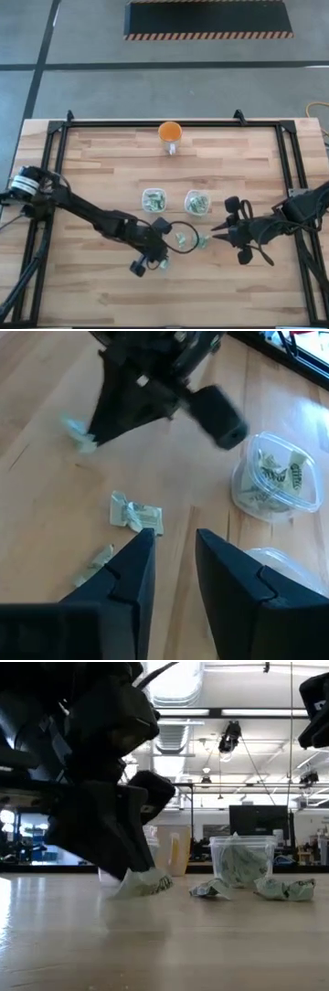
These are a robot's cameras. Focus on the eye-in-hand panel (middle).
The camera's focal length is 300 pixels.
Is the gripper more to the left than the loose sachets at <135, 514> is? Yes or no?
No
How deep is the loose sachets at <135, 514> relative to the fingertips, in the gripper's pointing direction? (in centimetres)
14.9 centimetres.
